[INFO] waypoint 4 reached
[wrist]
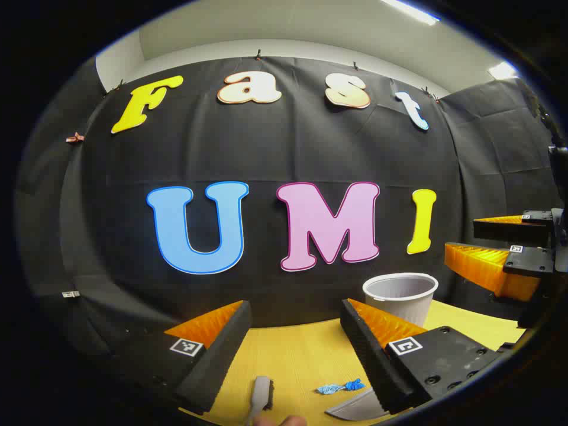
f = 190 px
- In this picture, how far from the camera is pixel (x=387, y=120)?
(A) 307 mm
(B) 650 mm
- (B) 650 mm
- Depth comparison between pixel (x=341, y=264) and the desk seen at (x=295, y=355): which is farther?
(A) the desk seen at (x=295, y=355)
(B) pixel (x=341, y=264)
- (B) pixel (x=341, y=264)
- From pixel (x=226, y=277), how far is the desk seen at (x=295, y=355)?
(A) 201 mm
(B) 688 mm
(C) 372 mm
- (C) 372 mm
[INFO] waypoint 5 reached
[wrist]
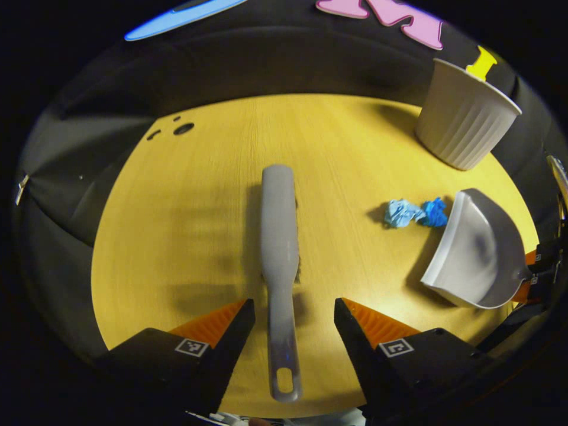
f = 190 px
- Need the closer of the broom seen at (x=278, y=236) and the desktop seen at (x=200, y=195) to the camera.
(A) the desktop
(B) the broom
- (B) the broom
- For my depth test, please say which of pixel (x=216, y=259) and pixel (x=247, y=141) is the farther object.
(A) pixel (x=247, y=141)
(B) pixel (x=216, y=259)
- (A) pixel (x=247, y=141)
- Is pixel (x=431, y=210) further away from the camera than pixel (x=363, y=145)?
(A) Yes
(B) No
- (B) No
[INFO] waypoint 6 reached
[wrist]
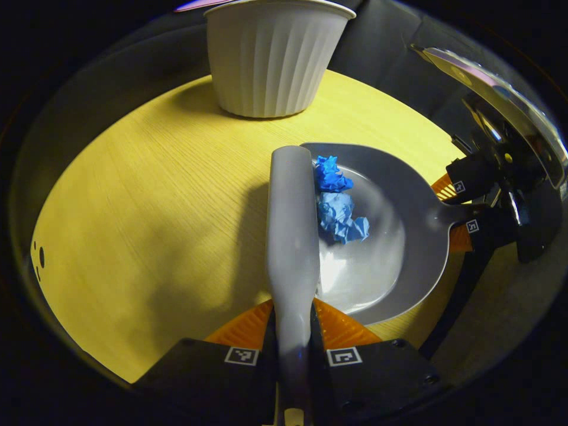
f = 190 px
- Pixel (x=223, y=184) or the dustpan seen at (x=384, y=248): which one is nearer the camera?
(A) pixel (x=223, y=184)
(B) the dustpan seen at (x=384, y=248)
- (B) the dustpan seen at (x=384, y=248)
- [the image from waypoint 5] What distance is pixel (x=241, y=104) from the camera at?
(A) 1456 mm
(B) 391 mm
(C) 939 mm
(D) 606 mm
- (B) 391 mm
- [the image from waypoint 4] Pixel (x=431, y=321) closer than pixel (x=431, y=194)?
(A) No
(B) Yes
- (B) Yes
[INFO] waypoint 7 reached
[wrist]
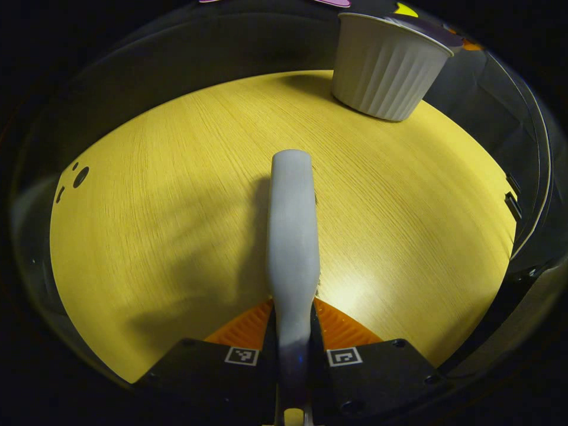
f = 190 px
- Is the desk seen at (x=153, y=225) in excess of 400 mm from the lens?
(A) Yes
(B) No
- (B) No
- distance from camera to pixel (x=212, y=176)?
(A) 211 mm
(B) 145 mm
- (A) 211 mm
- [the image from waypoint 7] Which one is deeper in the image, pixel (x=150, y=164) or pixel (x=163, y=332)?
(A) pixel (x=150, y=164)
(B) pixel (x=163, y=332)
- (A) pixel (x=150, y=164)
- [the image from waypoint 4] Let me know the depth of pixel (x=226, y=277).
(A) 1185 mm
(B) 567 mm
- (B) 567 mm
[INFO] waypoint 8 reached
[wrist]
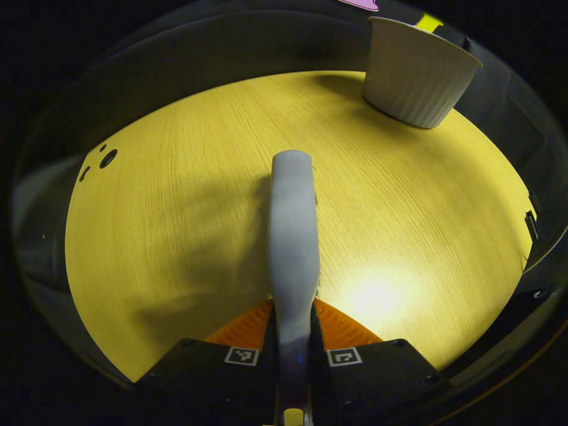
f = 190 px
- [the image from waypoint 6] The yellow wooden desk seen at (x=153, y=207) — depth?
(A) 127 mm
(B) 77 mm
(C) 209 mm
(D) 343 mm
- (C) 209 mm
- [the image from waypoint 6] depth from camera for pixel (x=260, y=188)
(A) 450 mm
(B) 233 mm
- (B) 233 mm
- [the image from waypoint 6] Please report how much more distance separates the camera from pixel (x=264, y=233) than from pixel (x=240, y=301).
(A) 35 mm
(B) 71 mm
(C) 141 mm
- (A) 35 mm
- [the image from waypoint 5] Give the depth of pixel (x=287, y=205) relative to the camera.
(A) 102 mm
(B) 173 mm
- (B) 173 mm
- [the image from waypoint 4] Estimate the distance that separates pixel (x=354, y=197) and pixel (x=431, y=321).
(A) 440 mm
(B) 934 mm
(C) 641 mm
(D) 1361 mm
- (C) 641 mm
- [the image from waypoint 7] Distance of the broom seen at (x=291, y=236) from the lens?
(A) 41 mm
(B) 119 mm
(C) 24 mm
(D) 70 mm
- (B) 119 mm
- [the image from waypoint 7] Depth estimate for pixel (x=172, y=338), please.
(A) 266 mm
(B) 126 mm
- (B) 126 mm
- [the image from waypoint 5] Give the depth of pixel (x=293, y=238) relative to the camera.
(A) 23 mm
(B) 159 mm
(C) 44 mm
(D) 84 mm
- (B) 159 mm
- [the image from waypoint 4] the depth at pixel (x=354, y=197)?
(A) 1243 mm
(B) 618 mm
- (B) 618 mm
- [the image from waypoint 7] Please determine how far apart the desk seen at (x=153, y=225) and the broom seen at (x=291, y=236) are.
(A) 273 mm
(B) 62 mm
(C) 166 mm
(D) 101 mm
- (C) 166 mm
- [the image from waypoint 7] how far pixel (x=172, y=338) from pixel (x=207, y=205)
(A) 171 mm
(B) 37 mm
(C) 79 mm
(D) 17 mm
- (A) 171 mm
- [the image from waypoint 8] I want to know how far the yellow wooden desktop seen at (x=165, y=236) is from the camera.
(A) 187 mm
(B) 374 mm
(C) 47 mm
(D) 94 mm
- (A) 187 mm
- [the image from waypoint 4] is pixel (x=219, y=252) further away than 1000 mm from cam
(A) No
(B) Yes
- (A) No
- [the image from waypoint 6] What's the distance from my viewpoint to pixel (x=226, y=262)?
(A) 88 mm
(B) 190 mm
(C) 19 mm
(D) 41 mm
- (B) 190 mm
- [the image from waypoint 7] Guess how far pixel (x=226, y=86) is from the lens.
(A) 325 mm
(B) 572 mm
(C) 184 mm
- (A) 325 mm
